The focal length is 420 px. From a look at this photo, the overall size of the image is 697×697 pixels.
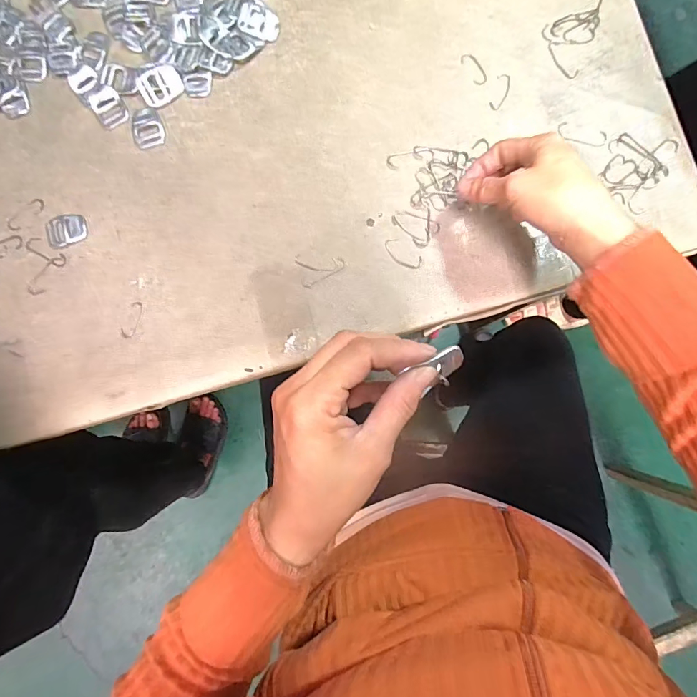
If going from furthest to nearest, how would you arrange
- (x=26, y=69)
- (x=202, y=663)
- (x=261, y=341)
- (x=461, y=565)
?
(x=26, y=69) → (x=261, y=341) → (x=461, y=565) → (x=202, y=663)

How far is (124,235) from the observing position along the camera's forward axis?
1.310 feet

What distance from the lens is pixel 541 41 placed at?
39.4 centimetres

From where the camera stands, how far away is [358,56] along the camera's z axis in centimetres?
40.0

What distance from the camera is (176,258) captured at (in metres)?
0.394

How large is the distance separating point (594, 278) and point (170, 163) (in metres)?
0.380

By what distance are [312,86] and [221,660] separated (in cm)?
45.9

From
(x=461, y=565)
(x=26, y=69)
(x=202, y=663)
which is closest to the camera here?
(x=202, y=663)

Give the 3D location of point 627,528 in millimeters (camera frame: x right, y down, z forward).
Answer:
(755, 487, 1135)

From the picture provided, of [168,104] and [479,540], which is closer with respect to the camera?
[479,540]

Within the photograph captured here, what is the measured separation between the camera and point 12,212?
16.17 inches

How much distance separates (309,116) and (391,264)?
16.3 cm

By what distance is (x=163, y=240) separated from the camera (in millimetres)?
397

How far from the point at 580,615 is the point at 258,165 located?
429mm

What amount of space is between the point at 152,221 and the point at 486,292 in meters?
0.320

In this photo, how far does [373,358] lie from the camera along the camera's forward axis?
20.6 cm

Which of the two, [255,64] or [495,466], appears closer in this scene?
[255,64]

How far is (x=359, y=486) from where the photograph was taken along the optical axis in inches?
8.35

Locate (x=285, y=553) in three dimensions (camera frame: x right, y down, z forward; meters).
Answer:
(-0.032, 0.105, 0.214)

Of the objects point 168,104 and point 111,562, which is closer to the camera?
point 168,104

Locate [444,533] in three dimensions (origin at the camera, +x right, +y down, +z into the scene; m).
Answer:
(0.075, 0.144, 0.327)

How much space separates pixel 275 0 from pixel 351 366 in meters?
0.414

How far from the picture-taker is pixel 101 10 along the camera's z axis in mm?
422
